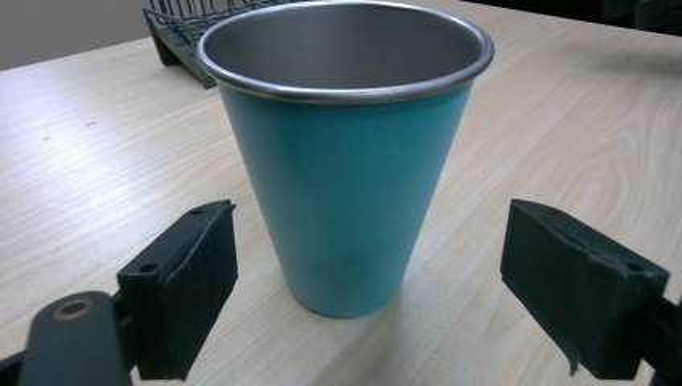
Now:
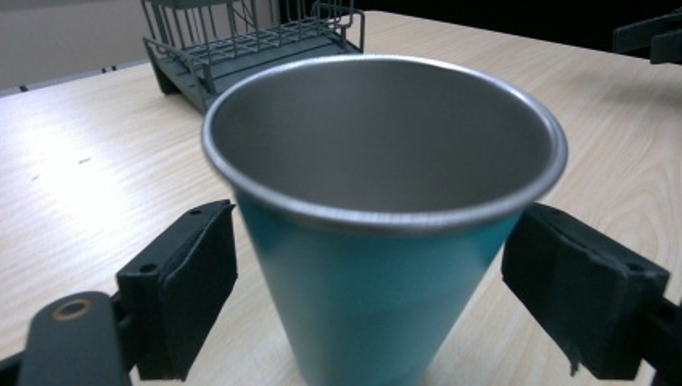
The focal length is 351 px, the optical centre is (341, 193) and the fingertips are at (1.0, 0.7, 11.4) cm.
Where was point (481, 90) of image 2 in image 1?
[433, 24]
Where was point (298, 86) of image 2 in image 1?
[282, 26]
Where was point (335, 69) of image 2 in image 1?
[315, 12]
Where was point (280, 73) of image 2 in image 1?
[267, 12]
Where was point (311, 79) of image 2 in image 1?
[294, 19]
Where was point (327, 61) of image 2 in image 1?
[307, 4]
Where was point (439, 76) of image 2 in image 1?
[400, 15]
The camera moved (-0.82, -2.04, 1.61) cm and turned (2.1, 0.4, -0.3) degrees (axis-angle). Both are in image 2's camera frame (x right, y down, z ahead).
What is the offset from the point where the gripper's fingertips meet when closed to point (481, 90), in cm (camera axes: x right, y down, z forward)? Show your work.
Same point in image 1: (433, 24)
Lens distortion: small
With the camera's turn undone = (433, 24) rotated by (-2.1, -0.4, 0.3) degrees = (430, 40)
Shift in x = 430 - 481 = -51 px
Pixels from centre = 430 - 341 = 89 px
Depth = (focal length · move right - pixels from centre · move ahead) / shift = (351 · (-0.82) - 89 · 1.61) / (-51) = (-287.82 - 143.29) / (-51) = -431.11 / (-51) = 8.5 cm
Right of the camera = (x - centre x) · depth / focal length = (481 - 341) · 8.5 / 351 = 3.4 cm
Down from the camera = (y - centre y) · depth / focal length = (90 - 193) · 8.5 / 351 = -2.5 cm
Offset = (right, down, depth) - fingertips = (3.4, -2.5, 8.5) - (1.0, 0.7, 11.4) = (2.4, -3.2, -2.9) cm
Between the fingers? no
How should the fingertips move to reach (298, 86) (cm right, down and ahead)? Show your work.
Same point in image 1: (282, 26)
Lens distortion: small
With the camera's turn undone = (282, 26) rotated by (-2.1, -0.4, 0.3) degrees = (281, 41)
Shift in y = 41 - 86 = -45 px
Pixels from centre = 41 - 193 = -152 px
Depth = (focal length · move down - pixels from centre · move ahead) / shift = (351 · (-2.04) - (-152) · 1.61) / (-45) = (-716.04 - (-244.72)) / (-45) = -471.32 / (-45) = 10.5 cm
Right of the camera = (x - centre x) · depth / focal length = (298 - 341) · 10.5 / 351 = -1.3 cm
Down from the camera = (y - centre y) · depth / focal length = (86 - 193) · 10.5 / 351 = -3.2 cm
Offset = (right, down, depth) - fingertips = (-1.3, -3.2, 10.5) - (1.0, 0.7, 11.4) = (-2.3, -3.9, -0.9) cm
Between the fingers? no
